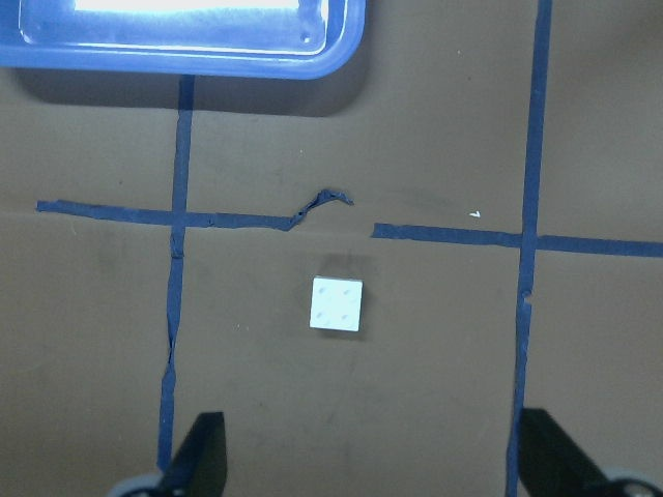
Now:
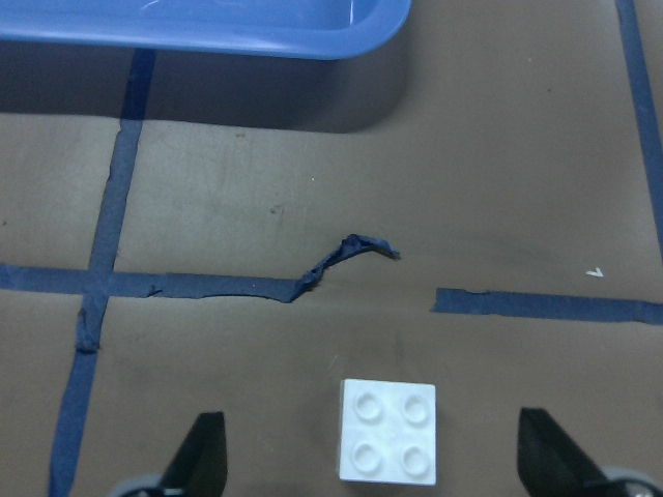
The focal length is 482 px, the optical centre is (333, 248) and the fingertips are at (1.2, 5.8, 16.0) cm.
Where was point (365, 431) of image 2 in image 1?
[322, 304]
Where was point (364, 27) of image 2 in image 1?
[329, 55]
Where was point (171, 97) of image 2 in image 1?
[208, 94]
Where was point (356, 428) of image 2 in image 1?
[318, 303]
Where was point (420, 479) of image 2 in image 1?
[349, 328]
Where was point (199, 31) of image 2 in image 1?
[223, 64]
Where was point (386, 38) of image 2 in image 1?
[345, 62]
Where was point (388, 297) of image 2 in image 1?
[345, 228]
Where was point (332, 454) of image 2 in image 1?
[308, 314]
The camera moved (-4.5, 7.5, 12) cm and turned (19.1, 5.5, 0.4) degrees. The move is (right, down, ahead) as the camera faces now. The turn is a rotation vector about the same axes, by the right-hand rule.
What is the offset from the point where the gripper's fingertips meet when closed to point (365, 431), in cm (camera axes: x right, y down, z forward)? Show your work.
In image 1: (322, 304)
Lens distortion: small
Corrected for the turn = (322, 304) rotated by (-19.1, -5.5, -0.4) degrees = (273, 482)
Disparity in x = 273 - 365 = -92 px
Pixels from centre = 273 - 333 = -60 px
Depth = (focal length * move right - pixels from centre * move ahead) / disparity = (482 * (-4.5) - (-60) * 12) / (-92) = (-2169 - (-720)) / (-92) = -1449 / (-92) = 15.8 cm
Right of the camera = (x - centre x) * depth / focal length = (365 - 333) * 15.8 / 482 = 1.0 cm
Down from the camera = (y - centre y) * depth / focal length = (431 - 248) * 15.8 / 482 = 6.0 cm
From the fingertips = (right, down, depth) - fingertips = (1.0, 6.0, 15.8) - (1.2, 5.8, 16.0) = (-0.2, 0.2, -0.2) cm
Between the fingers? yes
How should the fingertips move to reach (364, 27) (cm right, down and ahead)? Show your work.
In image 1: (329, 55)
Lens distortion: small
Corrected for the turn = (329, 55) rotated by (-19.1, -5.5, -0.4) degrees = (283, 225)
Disparity in y = 225 - 27 = 198 px
Pixels from centre = 225 - 248 = -23 px
Depth = (focal length * move down - pixels from centre * move ahead) / disparity = (482 * 7.5 - (-23) * 12) / 198 = (3615 - (-276)) / 198 = 3891 / 198 = 19.7 cm
Right of the camera = (x - centre x) * depth / focal length = (364 - 333) * 19.7 / 482 = 1.3 cm
Down from the camera = (y - centre y) * depth / focal length = (27 - 248) * 19.7 / 482 = -9.0 cm
From the fingertips = (right, down, depth) - fingertips = (1.3, -9.0, 19.7) - (1.2, 5.8, 16.0) = (0.1, -14.8, 3.7) cm
Between the fingers? no
